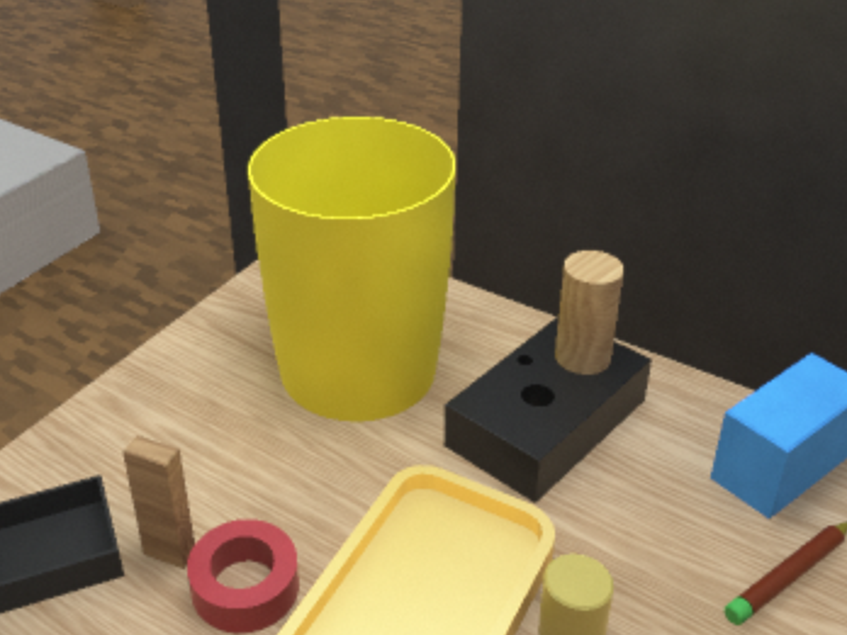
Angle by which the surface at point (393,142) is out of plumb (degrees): 0
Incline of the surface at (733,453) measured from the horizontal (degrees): 90
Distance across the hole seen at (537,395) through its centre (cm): 1.9
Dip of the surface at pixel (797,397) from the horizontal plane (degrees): 0
